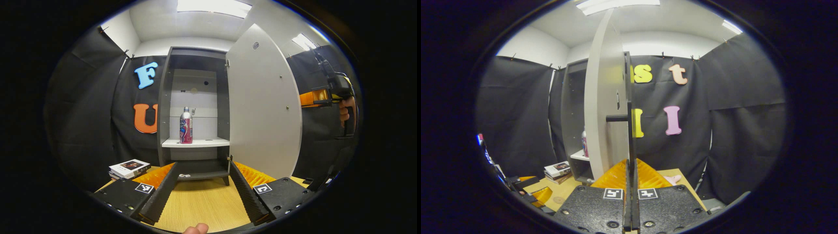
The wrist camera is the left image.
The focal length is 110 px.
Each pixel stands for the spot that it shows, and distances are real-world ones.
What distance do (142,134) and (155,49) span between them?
118.0cm

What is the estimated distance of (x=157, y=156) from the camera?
2.538ft

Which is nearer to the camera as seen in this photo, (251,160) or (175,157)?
(251,160)

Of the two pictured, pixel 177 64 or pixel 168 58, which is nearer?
pixel 168 58

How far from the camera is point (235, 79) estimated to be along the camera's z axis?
1.478 ft

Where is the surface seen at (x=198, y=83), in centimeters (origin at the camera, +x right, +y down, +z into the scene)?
(-6.9, -30.3, 75.7)

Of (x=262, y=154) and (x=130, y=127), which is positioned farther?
(x=130, y=127)

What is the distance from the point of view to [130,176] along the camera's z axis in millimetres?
366

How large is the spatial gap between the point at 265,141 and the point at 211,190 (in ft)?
1.50

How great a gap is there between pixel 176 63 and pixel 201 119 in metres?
0.48

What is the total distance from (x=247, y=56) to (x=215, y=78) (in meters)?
0.48

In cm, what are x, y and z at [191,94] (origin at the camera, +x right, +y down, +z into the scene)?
(-11.5, -19.0, 73.4)

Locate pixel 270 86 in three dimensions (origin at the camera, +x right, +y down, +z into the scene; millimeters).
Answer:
(179, -100, 244)

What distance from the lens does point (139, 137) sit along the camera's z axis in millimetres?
755

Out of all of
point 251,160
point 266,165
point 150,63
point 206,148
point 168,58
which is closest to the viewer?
point 266,165

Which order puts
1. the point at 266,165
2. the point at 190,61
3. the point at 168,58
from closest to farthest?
the point at 266,165
the point at 168,58
the point at 190,61

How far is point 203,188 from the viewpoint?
18.82 inches

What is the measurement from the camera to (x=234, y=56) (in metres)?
0.43

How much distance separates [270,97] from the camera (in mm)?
248

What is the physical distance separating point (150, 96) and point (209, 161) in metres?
0.79

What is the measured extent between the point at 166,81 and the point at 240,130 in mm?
462

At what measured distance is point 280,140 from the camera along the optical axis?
214mm

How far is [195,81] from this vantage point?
75.4cm
